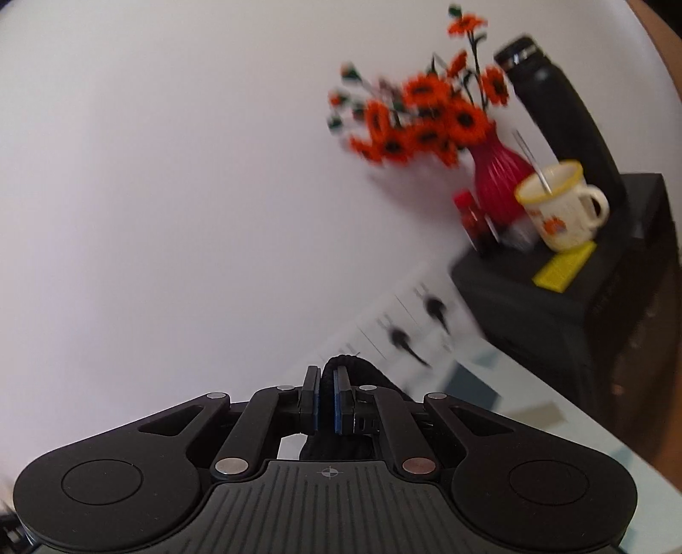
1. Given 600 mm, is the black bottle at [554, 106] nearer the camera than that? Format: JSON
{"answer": true}
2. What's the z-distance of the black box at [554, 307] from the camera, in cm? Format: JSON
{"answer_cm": 26.3}
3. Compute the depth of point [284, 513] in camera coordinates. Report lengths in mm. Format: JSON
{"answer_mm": 44}
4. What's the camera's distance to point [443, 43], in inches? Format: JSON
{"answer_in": 16.6}
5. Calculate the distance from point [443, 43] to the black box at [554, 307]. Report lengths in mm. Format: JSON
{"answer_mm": 503}
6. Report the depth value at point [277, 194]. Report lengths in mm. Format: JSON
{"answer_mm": 491}
